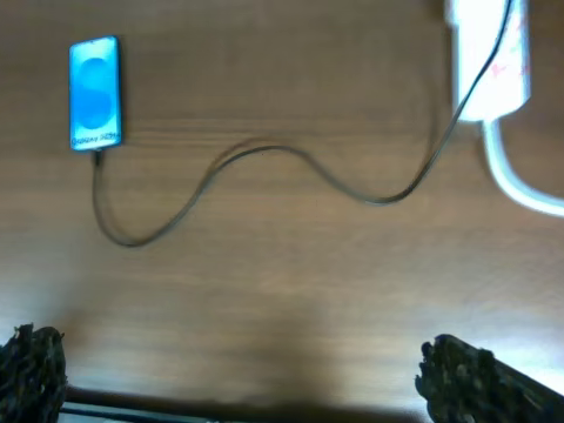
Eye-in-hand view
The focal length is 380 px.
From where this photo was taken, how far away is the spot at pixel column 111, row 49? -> 50.8 cm
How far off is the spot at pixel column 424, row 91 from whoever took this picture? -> 46.3 cm
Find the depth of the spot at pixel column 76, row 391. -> 46.5 cm
